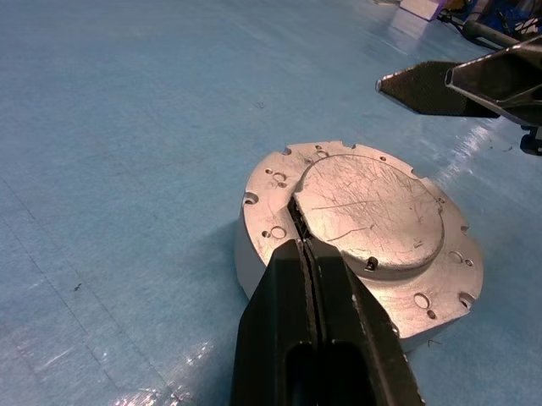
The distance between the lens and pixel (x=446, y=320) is 10.4 cm.
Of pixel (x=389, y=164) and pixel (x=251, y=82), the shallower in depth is pixel (x=389, y=164).
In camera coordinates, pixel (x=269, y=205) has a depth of 12.2 cm.
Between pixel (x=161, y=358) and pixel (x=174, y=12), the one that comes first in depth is pixel (x=161, y=358).
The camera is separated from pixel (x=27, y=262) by 11.6 cm.
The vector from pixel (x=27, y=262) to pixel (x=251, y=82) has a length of 21.2 cm.
